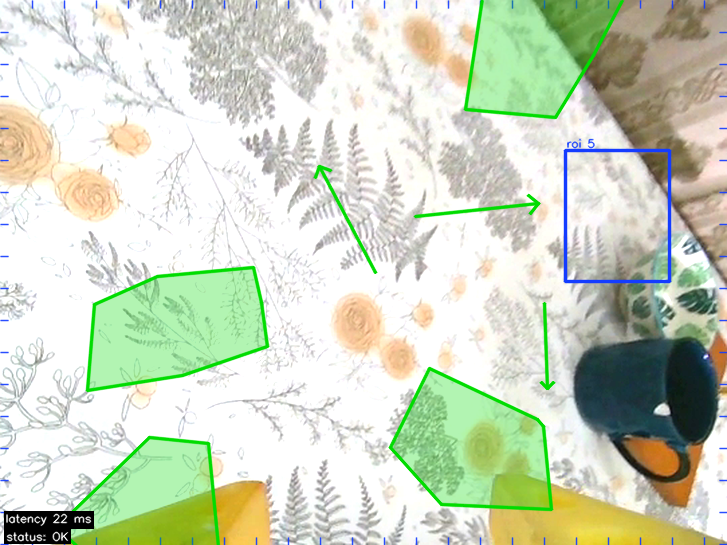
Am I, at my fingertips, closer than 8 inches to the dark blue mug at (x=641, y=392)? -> No
